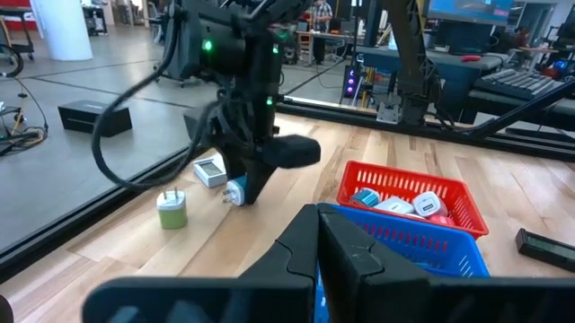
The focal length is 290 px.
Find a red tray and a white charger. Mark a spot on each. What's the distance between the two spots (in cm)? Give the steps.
Red tray: pixel (400, 183), depth ≈ 39.3 cm
White charger: pixel (428, 203), depth ≈ 35.4 cm
Offset in the image plane ≈ 2.9 cm
Depth offset = 39.3 - 35.4 = 3.9 cm
Distance = √(offset in the image plane² + depth offset²) = √(2.9² + 3.9²) = 4.9 cm
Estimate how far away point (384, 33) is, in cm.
111.0
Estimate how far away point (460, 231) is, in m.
0.279
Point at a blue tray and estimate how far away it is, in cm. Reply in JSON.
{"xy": [440, 247], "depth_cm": 28.8}
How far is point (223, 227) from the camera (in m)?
0.350
